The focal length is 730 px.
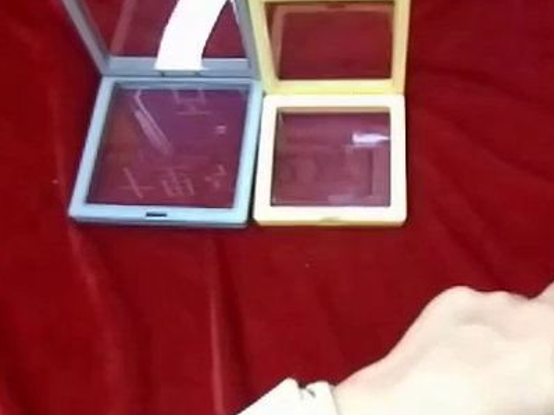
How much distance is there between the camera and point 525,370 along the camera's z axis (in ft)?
0.928

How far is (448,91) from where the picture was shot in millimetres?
470

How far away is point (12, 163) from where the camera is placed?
0.484 meters

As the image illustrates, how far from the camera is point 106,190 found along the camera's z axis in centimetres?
45.8

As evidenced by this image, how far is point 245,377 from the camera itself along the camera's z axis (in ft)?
1.309

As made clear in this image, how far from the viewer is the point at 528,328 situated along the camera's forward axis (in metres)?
0.298

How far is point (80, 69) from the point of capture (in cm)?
51.1

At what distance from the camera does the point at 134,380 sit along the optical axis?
1.336 ft

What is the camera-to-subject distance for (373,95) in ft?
1.530
